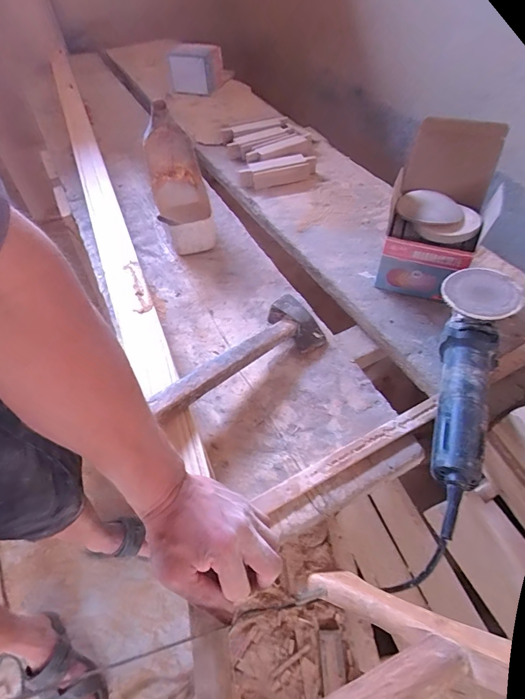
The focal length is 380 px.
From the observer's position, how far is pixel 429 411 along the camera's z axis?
496 mm

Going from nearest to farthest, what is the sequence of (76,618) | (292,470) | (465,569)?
(292,470) → (465,569) → (76,618)

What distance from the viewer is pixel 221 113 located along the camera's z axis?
1.288 metres

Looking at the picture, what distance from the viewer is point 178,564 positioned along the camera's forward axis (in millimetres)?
320

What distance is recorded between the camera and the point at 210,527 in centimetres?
32.9

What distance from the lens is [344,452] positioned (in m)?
0.466

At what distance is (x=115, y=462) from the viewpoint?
0.301 m

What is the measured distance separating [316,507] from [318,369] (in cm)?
19.9

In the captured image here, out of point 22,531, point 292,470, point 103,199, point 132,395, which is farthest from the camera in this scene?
point 103,199

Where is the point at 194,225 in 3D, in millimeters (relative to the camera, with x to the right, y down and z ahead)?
(-126, -230, 695)

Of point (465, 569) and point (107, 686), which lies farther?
point (107, 686)

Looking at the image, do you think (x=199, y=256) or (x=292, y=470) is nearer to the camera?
(x=292, y=470)

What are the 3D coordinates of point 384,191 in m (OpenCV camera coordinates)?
(0.284, -0.367, 0.873)

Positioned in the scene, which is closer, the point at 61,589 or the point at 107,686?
the point at 107,686

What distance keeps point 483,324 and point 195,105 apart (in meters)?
1.261

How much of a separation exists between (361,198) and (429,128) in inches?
11.84

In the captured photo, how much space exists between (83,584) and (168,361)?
84.5cm

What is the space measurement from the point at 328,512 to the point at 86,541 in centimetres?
72.6

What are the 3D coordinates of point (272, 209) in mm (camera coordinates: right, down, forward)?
(23, -318, 851)

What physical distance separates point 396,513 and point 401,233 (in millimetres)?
468

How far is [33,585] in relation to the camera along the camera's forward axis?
996 millimetres

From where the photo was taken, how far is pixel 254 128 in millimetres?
1116

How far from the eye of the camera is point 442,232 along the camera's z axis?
0.555m
